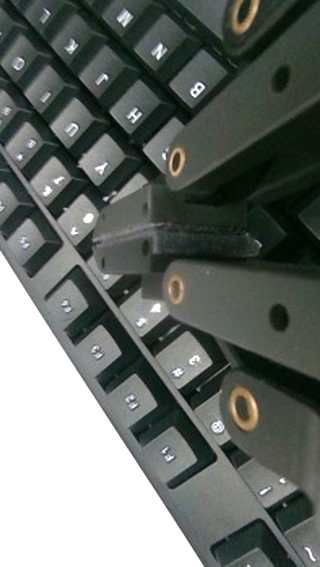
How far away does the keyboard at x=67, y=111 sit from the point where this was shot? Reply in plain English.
The camera is separated from the keyboard at x=67, y=111 by 0.119 meters.
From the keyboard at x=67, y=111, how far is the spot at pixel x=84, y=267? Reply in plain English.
Going straight from the keyboard at x=67, y=111 to the spot at pixel x=84, y=267 covers 0.054 meters.
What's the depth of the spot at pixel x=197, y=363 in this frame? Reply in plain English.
In this image, the depth of the spot at pixel x=197, y=363 is roughly 0.103 meters.
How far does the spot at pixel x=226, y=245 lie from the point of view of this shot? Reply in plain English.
The camera sees the spot at pixel x=226, y=245 at a depth of 0.086 meters.
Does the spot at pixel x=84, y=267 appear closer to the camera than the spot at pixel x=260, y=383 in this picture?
no
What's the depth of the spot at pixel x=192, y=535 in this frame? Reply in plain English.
The spot at pixel x=192, y=535 has a depth from the camera of 0.108 meters.
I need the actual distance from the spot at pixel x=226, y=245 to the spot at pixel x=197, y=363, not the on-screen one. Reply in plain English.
The vector from the spot at pixel x=226, y=245 to the spot at pixel x=197, y=363 has a length of 0.036 meters.
